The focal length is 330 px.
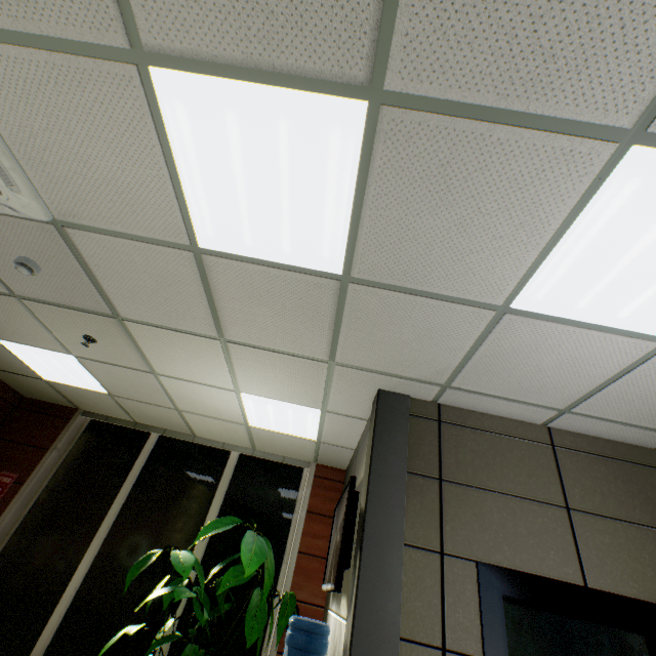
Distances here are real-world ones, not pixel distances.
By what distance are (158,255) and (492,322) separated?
90.9 inches

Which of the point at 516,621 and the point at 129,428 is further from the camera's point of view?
the point at 129,428

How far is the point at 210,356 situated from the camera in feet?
10.6

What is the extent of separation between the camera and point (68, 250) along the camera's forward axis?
242cm

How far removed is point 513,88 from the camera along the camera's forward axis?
1.22 meters

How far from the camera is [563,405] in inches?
106

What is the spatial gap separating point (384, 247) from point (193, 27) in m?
1.25

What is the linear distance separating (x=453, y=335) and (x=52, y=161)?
8.77 feet

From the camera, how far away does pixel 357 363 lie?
2.82 meters

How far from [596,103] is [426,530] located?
8.60ft

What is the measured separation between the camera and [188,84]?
142 centimetres

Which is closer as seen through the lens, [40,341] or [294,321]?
[294,321]

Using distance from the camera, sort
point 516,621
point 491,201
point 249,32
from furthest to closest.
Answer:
point 516,621 > point 491,201 > point 249,32

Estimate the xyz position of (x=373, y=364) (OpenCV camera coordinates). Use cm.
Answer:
(39, 31, 278)

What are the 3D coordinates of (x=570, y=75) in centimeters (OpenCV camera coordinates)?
(86, -89, 116)

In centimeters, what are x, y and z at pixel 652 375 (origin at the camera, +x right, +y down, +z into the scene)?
(221, 32, 224)

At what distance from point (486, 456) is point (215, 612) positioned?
332 cm

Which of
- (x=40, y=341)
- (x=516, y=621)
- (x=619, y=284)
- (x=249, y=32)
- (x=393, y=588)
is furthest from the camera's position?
(x=516, y=621)

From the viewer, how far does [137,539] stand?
458 centimetres

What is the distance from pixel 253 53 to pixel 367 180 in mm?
676

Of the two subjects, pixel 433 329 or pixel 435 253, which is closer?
pixel 435 253

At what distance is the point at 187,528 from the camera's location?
4.71 meters

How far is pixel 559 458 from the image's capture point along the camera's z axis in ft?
9.25
